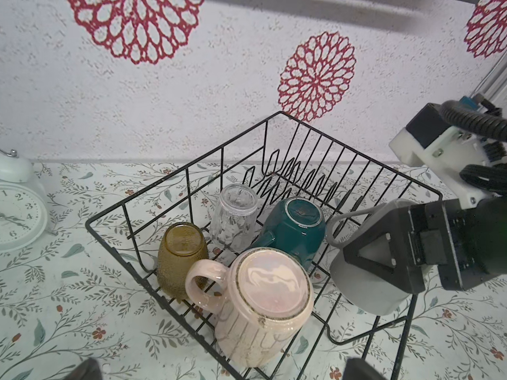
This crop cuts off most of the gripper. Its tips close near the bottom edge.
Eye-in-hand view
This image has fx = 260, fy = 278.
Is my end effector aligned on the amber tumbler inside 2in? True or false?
False.

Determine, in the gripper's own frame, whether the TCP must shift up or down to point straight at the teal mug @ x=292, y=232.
Down.

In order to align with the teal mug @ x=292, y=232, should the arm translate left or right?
Right.

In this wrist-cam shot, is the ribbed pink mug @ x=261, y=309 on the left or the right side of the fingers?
Right.

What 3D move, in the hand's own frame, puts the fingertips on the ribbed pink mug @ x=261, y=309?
1.1in to the right / 2.9in down / 4.2in forward.

